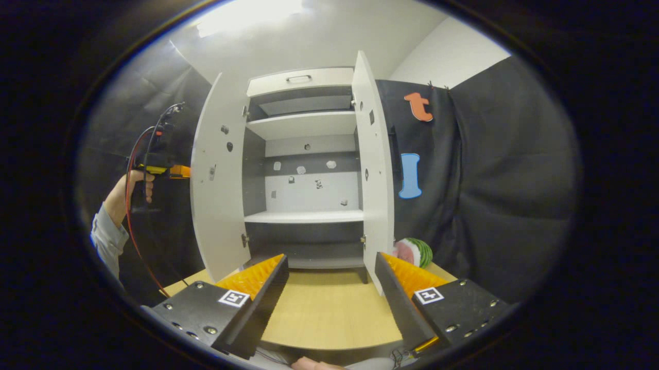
closer to camera (the tan floor at (x=324, y=308) vs the shoe cabinet at (x=304, y=169)): the tan floor
depth at the spot at (x=303, y=112): 0.801 m
measured depth of the spot at (x=238, y=156): 0.550 m
the spot at (x=227, y=203) depth: 0.483 m
measured depth of the spot at (x=354, y=238): 0.882 m
